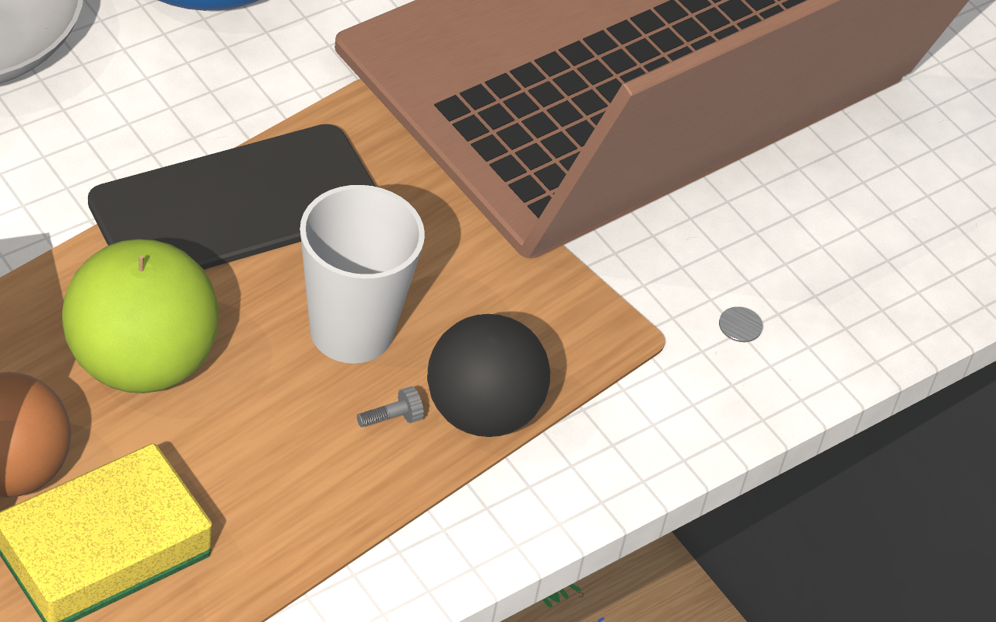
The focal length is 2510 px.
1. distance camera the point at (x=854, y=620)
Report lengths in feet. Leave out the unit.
7.3
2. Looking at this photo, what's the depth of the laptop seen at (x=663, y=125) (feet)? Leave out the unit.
4.5
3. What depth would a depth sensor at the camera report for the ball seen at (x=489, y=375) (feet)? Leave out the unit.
4.3
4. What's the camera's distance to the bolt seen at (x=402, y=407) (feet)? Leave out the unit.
4.5
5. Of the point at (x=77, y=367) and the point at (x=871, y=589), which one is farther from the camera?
point at (x=871, y=589)
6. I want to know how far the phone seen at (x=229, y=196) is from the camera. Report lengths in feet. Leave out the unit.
4.8
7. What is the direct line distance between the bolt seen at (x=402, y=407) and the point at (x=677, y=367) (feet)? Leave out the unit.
0.5
